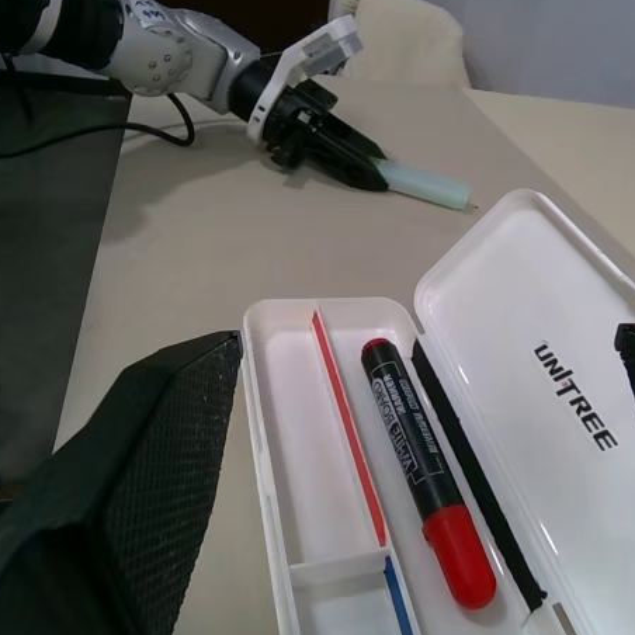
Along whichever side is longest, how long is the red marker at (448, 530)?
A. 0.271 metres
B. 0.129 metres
B
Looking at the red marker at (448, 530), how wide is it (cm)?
1.7 centimetres.
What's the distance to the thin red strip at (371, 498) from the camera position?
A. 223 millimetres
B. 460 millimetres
A
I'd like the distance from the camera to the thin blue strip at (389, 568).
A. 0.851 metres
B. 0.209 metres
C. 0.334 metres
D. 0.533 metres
B
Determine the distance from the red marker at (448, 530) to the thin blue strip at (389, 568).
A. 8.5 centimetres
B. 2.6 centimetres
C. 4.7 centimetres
B
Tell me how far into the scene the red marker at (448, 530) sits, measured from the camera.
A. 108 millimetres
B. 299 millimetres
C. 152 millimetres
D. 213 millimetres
D
